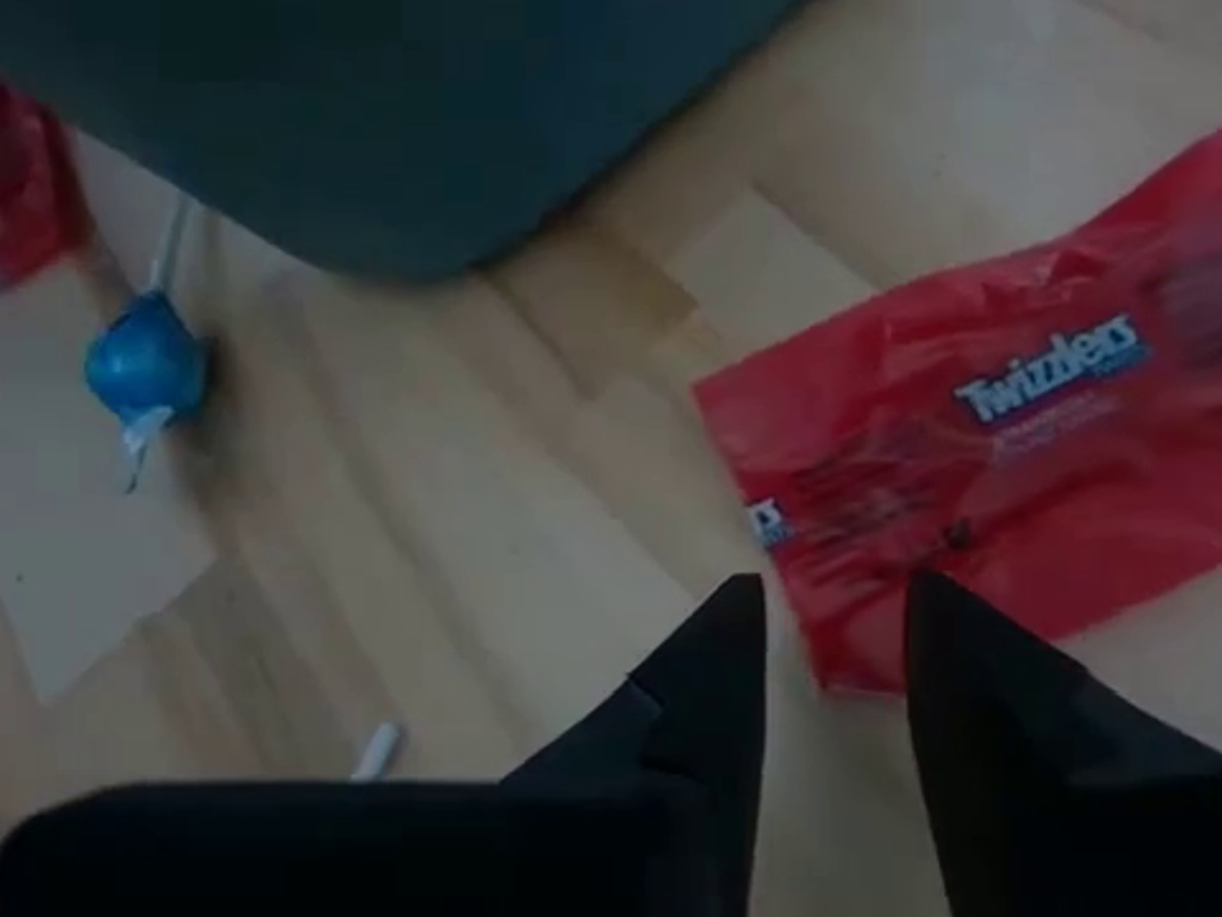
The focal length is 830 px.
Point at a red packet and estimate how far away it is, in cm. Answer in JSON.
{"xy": [1126, 396], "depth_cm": 11.6}
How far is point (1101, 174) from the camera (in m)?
0.136
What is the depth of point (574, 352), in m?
0.148
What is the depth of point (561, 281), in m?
0.155
